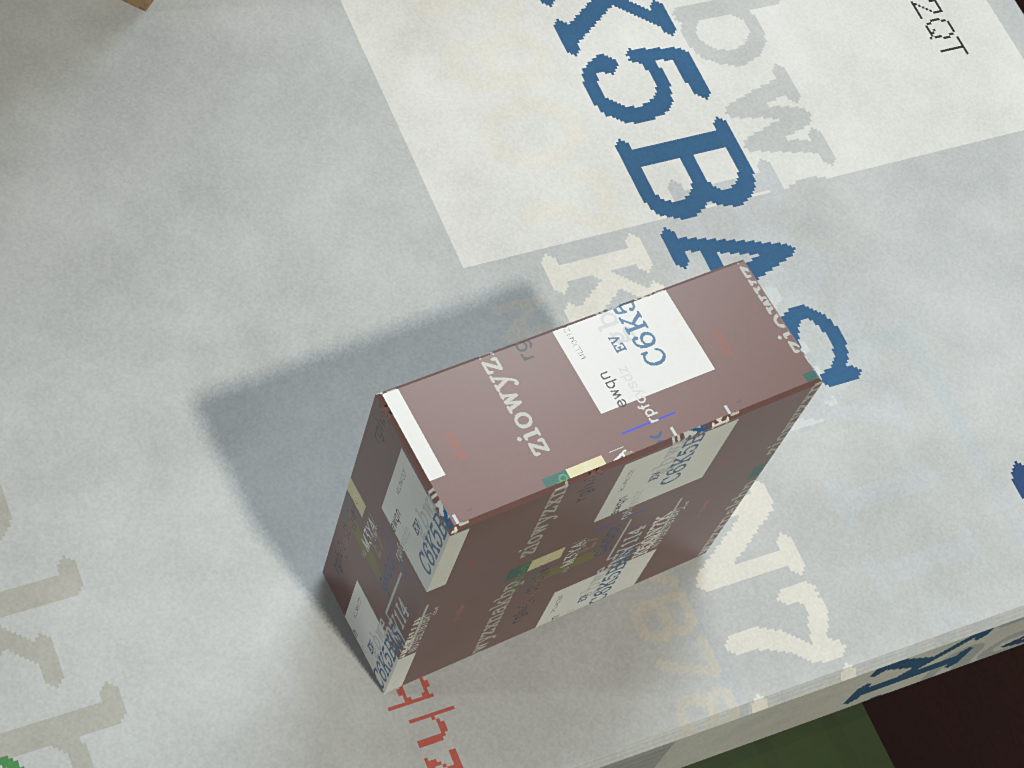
Depth to the surface at <371, 250>, please. Use inches.
17.4 inches
How much is the distance from the box @ <560, 469> to the surface at <67, 108> (inches)?
6.7 inches
How far is the surface at <356, 442> away from the surface at <569, 663> (inches)?
2.6 inches
